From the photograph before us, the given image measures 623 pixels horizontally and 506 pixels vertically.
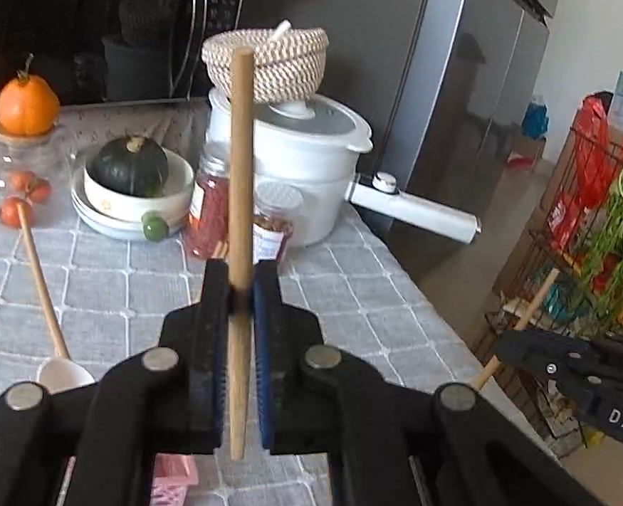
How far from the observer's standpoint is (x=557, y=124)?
2454 mm

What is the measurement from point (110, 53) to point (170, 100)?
0.470 ft

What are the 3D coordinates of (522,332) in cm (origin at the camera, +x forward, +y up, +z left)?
(22.1, -4.9, -11.7)

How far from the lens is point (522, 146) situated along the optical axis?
97.35 inches

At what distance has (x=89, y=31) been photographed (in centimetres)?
48.7

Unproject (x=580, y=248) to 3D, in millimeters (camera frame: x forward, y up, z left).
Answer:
(584, -16, -416)

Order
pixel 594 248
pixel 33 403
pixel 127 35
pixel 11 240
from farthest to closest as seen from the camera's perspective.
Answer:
pixel 127 35
pixel 594 248
pixel 11 240
pixel 33 403

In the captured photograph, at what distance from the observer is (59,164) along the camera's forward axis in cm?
53.2

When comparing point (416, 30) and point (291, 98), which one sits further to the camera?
point (416, 30)

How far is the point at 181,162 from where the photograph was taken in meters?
0.58

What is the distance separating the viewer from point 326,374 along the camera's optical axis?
3.15 inches

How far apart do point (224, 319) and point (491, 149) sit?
118.2cm

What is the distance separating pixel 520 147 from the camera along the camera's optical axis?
248.0cm

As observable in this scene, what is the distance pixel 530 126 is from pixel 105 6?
255.3cm

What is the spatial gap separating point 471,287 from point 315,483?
103.8 centimetres

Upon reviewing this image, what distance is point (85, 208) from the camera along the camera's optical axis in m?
0.49

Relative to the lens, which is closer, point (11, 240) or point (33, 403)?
point (33, 403)

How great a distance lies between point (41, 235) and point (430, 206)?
0.53m

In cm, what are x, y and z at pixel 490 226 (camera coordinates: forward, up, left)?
(168.2, 7.8, -73.3)

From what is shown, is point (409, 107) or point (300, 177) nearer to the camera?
point (300, 177)

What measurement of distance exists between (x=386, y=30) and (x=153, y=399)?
29.23 inches

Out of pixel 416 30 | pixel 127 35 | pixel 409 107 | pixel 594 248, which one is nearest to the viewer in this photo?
pixel 594 248

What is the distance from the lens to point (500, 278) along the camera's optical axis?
4.141ft
